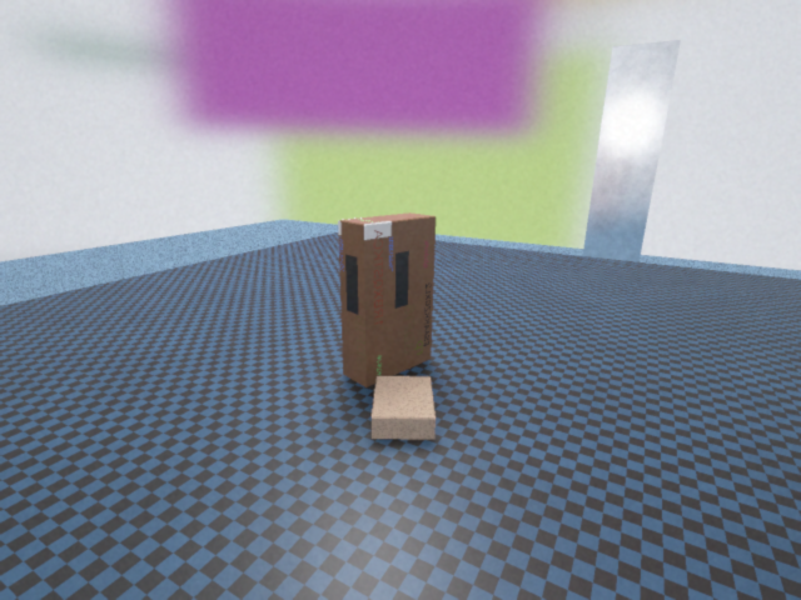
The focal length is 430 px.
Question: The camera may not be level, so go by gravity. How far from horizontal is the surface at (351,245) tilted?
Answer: 90°

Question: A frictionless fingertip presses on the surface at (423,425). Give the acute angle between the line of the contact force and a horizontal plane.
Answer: 1°

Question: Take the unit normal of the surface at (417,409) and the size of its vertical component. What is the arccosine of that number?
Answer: 0°

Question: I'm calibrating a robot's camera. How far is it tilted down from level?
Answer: 18°

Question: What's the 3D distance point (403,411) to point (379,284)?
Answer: 9 cm

